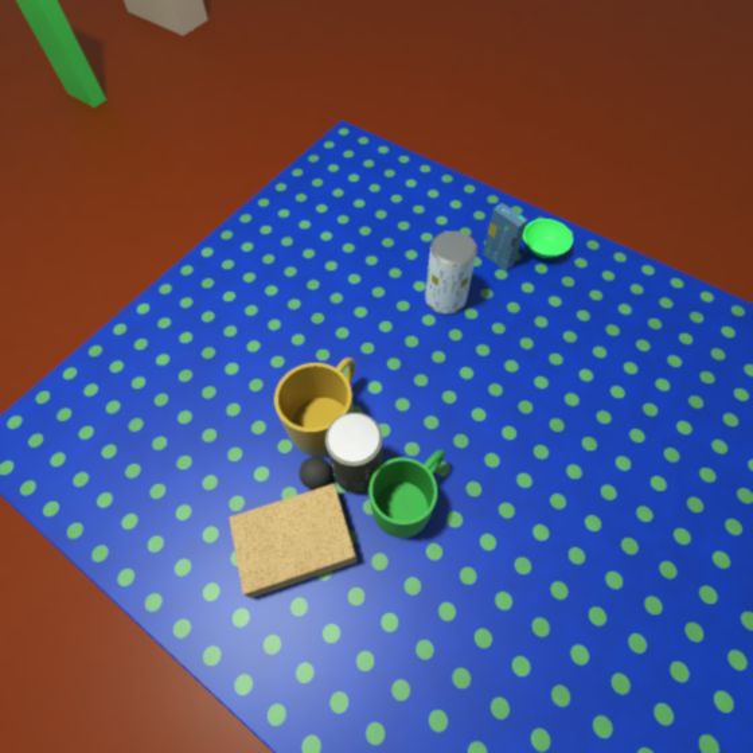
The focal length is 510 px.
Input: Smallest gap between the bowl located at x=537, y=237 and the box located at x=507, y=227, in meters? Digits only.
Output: 0.025
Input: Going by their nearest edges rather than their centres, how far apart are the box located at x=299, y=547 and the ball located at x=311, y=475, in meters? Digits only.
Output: 0.006
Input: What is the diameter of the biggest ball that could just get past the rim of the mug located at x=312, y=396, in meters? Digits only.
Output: 0.088
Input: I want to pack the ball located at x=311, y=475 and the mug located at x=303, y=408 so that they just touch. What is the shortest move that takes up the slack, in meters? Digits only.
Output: 0.007
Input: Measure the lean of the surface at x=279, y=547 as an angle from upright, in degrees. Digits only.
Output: 90
